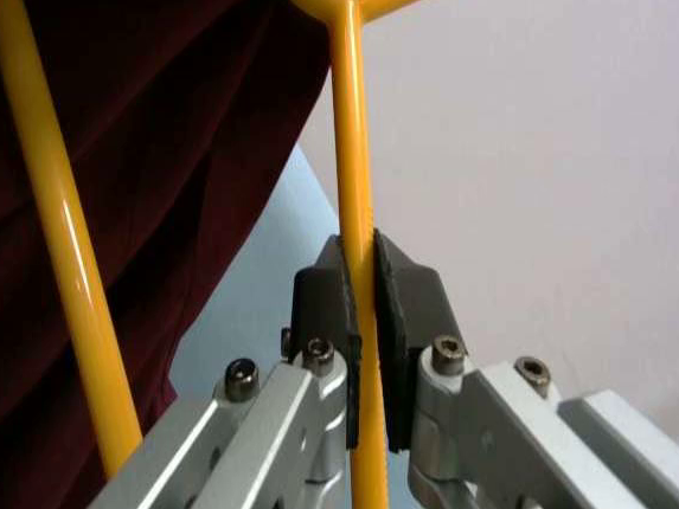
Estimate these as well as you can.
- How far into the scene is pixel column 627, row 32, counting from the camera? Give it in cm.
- 49.4 centimetres
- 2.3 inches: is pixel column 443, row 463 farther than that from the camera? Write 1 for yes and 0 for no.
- 1
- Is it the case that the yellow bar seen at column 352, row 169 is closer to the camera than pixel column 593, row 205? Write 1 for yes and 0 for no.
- 1
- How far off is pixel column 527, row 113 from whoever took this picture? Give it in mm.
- 529 millimetres
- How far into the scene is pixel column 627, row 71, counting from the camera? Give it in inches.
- 19.7 inches
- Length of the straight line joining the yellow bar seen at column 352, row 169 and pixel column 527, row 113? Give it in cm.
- 48.9 centimetres
